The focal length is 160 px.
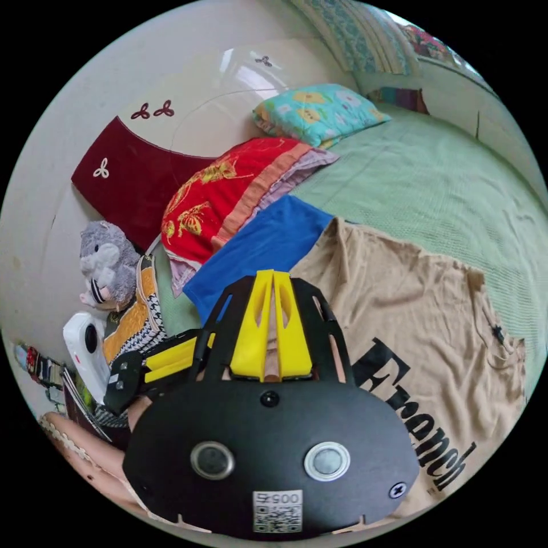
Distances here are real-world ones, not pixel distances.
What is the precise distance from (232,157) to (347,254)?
0.430 metres

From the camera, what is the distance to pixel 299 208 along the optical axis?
299 millimetres

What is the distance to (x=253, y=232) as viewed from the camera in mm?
297

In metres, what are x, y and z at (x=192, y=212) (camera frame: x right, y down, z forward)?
(-0.231, -0.180, 0.384)

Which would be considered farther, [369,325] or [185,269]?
[185,269]

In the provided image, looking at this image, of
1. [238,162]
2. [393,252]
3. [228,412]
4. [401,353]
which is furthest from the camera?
[238,162]

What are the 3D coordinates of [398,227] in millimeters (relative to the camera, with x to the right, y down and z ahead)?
(225, -92, 231)

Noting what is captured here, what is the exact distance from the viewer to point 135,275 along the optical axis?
1.675 feet

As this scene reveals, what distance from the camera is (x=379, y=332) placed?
174mm

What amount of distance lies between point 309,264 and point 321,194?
230 millimetres

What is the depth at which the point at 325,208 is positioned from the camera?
1.060 ft

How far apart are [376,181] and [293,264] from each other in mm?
297

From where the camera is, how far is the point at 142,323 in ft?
1.490

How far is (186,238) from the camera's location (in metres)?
0.387

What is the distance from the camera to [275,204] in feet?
1.002

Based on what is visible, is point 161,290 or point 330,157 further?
point 161,290

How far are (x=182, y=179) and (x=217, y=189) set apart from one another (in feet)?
0.935

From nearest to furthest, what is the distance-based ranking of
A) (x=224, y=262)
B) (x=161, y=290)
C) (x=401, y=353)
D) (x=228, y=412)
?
(x=228, y=412) → (x=401, y=353) → (x=224, y=262) → (x=161, y=290)

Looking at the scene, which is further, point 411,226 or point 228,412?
point 411,226

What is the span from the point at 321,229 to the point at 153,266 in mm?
635

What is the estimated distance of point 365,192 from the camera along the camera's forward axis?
29.7 centimetres

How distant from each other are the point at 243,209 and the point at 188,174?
362 mm

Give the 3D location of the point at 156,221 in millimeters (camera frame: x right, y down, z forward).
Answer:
(-500, -236, 531)
